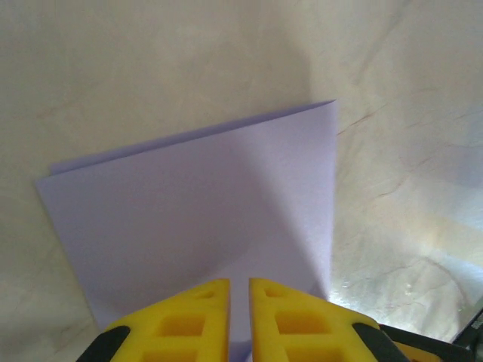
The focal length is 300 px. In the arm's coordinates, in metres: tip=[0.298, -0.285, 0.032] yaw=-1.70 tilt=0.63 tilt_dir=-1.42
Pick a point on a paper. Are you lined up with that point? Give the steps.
Paper: at (196, 204)
Going straight down, the gripper lands at: (216, 272)
Offset right in the image ~ -0.007 m
Offset up in the image ~ 0.027 m
Image right, in the arm's axes = (cos(yaw), sin(yaw)) = (cos(-1.70), sin(-1.70)) = (-0.129, -0.992)
Image up, in the arm's axes = (-sin(yaw), cos(yaw)) = (0.992, -0.129)
Move = offset right * image right + offset up * image up = -0.007 * (-0.129, -0.992) + 0.027 * (0.992, -0.129) = (0.028, 0.003) m
Target = tip + move = (0.298, -0.285) + (0.028, 0.003) = (0.326, -0.282) m
Length of the move = sqrt(0.028**2 + 0.003**2) = 0.028 m
Lined up (within 0.02 m)? 0.028 >= 0.02, so no
